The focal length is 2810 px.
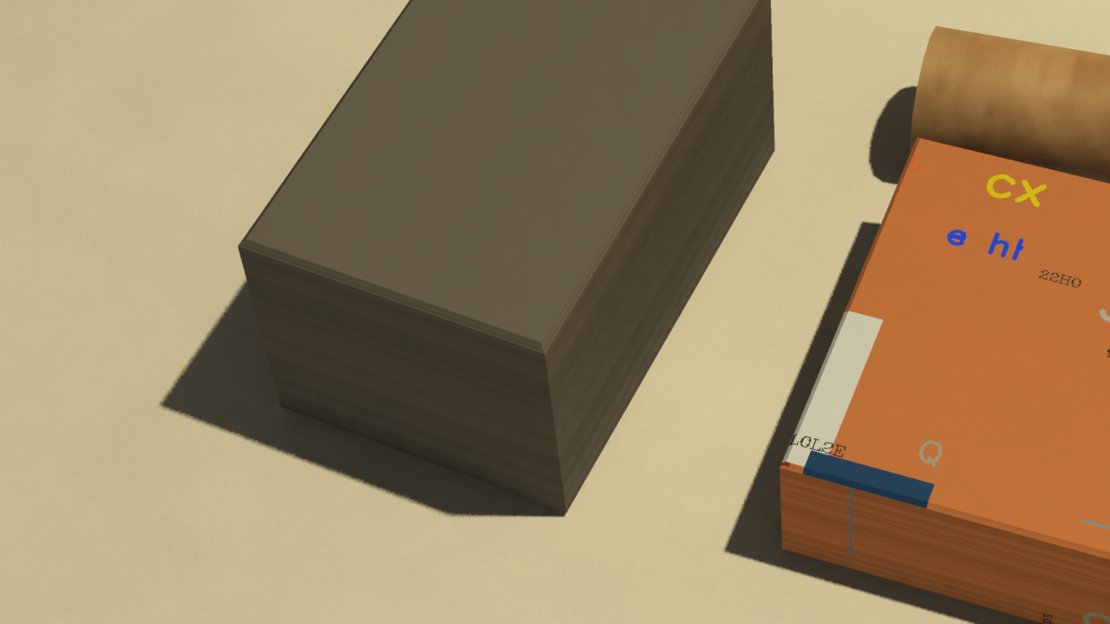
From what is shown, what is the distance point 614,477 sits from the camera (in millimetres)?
499

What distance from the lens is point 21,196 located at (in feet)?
1.806

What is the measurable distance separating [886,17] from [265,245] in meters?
0.152

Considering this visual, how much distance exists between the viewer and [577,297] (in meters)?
0.463

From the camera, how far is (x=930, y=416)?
46.9cm

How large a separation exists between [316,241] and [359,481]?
52mm

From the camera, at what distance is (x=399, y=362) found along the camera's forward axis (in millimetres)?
481

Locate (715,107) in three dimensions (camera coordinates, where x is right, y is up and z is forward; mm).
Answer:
(29, 36, 498)

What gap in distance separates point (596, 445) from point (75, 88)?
5.62 inches

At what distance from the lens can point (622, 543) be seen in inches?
19.31

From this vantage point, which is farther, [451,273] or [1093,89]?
[1093,89]

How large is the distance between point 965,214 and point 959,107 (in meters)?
0.030

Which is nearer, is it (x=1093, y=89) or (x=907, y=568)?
(x=907, y=568)

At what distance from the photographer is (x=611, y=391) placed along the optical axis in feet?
1.625

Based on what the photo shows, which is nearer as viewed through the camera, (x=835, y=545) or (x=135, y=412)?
(x=835, y=545)

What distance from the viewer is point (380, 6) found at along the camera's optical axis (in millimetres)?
574

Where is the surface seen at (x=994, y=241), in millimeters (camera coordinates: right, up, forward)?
(77, 12, 491)

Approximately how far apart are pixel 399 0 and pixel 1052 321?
164 mm

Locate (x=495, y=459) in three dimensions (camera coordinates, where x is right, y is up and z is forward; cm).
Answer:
(-1.0, -2.6, 49.1)

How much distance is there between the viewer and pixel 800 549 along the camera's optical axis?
48.4cm

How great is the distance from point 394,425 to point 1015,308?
0.111m
